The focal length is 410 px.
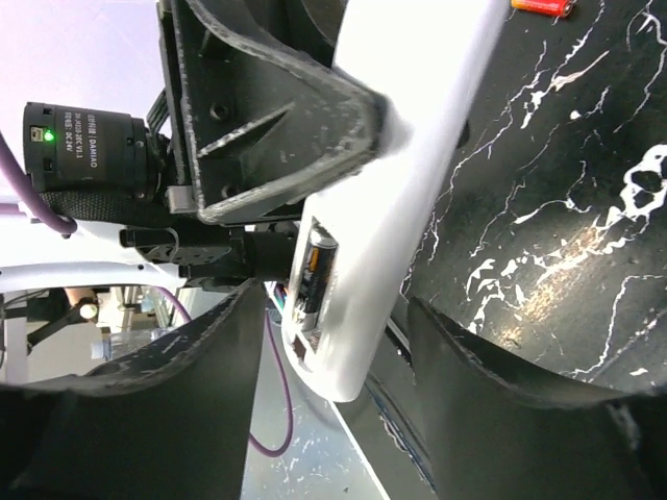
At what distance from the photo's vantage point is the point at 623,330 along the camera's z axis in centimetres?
24.2

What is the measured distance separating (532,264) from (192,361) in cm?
26.2

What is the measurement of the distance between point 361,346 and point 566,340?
0.650ft

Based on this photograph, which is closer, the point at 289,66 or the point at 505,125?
the point at 289,66

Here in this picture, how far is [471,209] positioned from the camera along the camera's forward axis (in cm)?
32.6

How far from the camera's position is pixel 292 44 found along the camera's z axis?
16.3 centimetres

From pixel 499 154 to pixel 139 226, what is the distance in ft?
0.857

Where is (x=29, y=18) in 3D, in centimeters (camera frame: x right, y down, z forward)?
(-37.6, -28.9, 49.4)

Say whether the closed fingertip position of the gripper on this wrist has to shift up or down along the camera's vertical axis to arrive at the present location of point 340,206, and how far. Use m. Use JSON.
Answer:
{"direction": "up", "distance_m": 0.033}

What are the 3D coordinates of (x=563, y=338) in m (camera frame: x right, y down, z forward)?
(0.150, 0.056, 0.270)

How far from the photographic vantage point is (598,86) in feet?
0.831

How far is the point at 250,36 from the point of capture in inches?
4.84

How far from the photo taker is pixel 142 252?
0.280 m

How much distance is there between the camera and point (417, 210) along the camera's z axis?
107 millimetres

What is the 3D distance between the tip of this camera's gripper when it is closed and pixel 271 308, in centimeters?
44.3

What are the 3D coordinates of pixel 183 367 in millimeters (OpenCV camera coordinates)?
(-31, 23, 83)

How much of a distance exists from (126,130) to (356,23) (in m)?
0.154

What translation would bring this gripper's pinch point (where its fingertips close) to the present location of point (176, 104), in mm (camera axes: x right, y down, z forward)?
(-62, -78, 10)

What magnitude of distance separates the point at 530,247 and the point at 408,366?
0.158m

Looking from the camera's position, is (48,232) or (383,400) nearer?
(48,232)

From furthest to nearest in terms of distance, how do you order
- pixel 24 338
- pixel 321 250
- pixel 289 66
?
pixel 24 338, pixel 321 250, pixel 289 66

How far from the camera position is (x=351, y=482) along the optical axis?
0.437 meters

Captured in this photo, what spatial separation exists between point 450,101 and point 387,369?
340 mm

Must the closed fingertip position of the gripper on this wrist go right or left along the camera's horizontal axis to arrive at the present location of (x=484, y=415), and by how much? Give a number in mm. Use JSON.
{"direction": "right", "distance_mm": 30}

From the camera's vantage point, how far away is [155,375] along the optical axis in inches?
3.02

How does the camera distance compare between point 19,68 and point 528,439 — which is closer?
point 528,439

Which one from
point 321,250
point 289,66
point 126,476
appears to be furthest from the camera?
point 321,250
